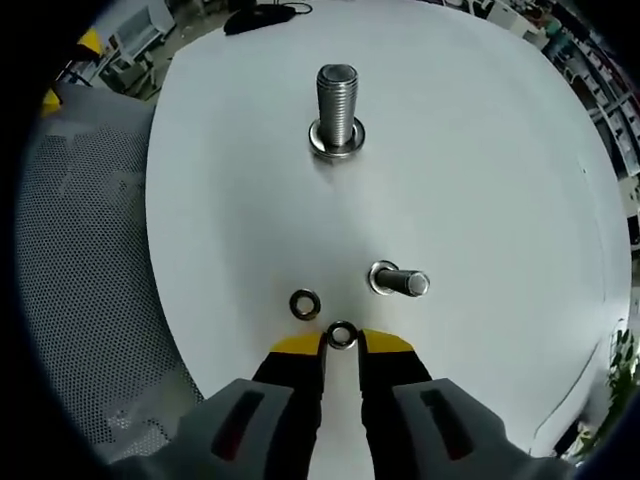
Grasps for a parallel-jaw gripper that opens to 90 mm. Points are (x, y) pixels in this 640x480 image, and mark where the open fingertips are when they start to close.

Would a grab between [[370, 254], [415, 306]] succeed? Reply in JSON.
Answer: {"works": true}

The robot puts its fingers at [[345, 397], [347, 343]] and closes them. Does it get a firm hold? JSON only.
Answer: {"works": false, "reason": "misses"}

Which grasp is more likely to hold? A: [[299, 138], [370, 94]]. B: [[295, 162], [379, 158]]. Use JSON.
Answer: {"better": "A", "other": "misses"}

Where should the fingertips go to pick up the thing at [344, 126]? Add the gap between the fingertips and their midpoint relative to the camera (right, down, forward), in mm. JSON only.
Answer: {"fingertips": [[300, 115], [374, 115]], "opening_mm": 41, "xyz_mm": [2, -69, 102]}

